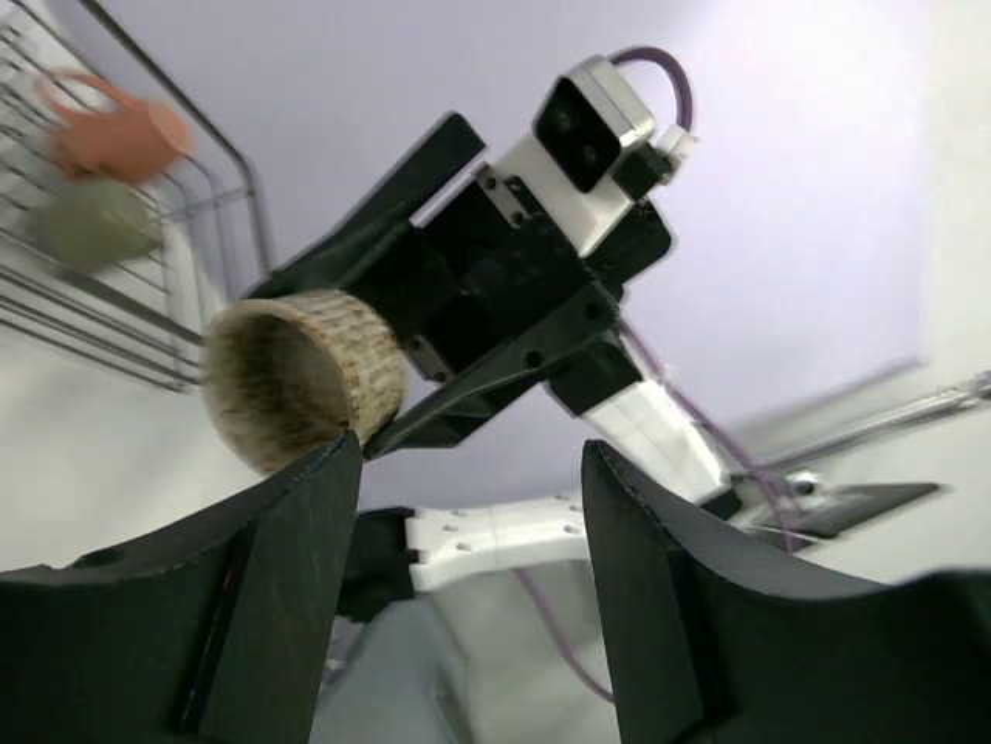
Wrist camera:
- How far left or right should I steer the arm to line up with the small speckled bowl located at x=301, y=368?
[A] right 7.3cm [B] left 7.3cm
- B
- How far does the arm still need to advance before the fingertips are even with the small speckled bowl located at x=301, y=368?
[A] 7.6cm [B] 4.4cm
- A
